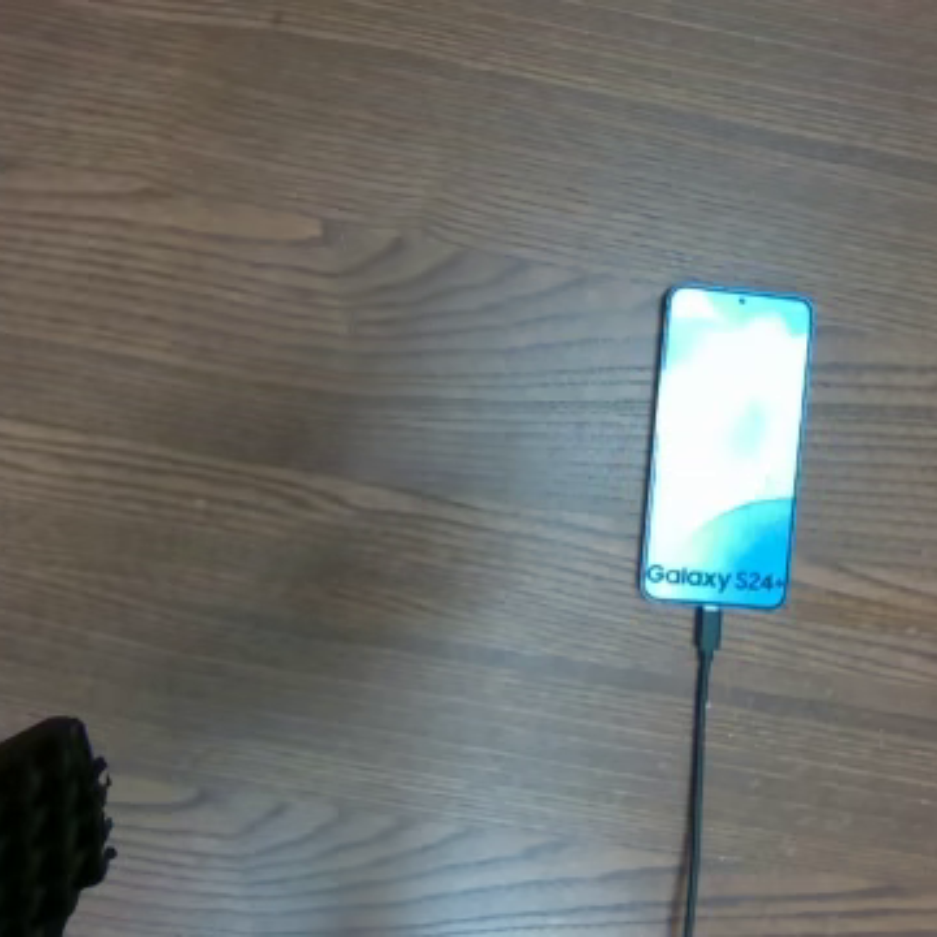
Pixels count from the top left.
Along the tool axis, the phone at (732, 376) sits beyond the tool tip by 32.8 cm.
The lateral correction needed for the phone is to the right.
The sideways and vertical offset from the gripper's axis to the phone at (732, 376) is 11.2 cm right and 7.1 cm down.
